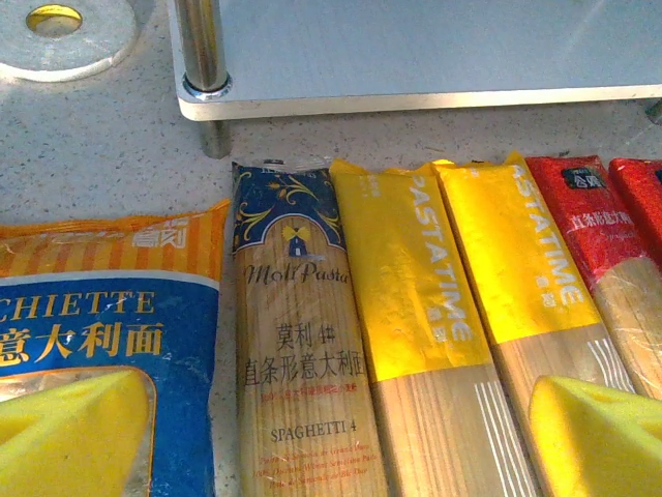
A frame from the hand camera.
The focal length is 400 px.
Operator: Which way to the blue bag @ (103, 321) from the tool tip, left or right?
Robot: Left
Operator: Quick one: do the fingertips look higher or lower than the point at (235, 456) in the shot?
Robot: Higher
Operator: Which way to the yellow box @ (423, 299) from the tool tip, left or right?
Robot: Right
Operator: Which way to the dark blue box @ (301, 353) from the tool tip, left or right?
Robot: Left
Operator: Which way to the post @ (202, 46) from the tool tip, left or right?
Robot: Left
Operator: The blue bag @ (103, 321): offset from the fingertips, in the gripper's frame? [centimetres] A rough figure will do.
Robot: Left by 11 centimetres / down by 4 centimetres / forward by 8 centimetres
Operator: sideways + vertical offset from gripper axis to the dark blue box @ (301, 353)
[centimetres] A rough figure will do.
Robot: Left by 2 centimetres / down by 8 centimetres
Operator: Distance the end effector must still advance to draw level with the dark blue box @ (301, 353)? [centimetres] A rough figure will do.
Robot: Approximately 10 centimetres
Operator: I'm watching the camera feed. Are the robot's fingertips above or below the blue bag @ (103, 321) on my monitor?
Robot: Below
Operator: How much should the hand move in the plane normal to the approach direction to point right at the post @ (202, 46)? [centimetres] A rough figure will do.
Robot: Left by 8 centimetres / up by 7 centimetres
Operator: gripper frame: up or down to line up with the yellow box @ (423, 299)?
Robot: Down
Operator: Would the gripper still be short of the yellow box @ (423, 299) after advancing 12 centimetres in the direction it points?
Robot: Yes
